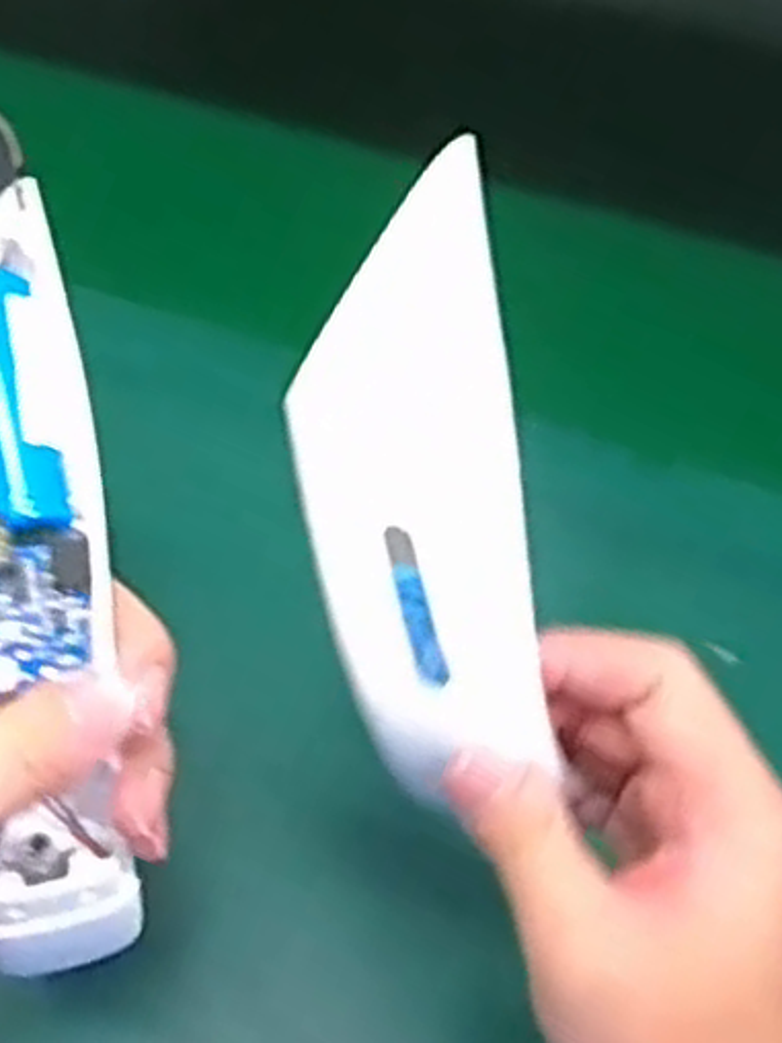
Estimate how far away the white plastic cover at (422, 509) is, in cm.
31.2
